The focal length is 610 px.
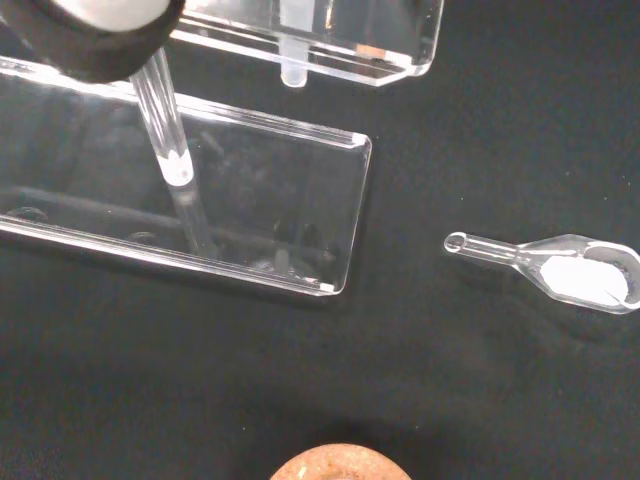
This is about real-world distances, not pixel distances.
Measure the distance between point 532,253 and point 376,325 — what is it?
9.1 centimetres

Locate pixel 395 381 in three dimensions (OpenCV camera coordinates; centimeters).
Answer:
(3.6, 7.0, 30.2)

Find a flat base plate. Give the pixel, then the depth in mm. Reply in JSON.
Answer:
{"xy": [260, 221], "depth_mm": 326}

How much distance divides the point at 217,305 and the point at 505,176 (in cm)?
17.7

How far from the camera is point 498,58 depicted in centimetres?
37.9

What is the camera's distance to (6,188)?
32.0cm

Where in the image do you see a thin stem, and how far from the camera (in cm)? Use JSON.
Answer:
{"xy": [164, 131], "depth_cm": 28.1}

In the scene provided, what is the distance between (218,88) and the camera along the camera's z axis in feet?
1.16

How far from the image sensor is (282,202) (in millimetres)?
331

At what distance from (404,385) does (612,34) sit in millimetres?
266

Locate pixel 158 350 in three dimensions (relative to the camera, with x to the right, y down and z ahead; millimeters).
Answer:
(-80, 53, 298)

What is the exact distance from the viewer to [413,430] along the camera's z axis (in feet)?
0.97

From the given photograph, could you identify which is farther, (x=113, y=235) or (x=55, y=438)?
(x=113, y=235)

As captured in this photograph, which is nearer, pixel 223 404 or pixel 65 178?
pixel 223 404

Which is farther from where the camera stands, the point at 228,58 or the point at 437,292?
the point at 228,58

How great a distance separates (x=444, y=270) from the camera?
0.33 metres

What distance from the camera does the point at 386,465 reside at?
258mm

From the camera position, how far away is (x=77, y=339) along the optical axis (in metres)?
0.30
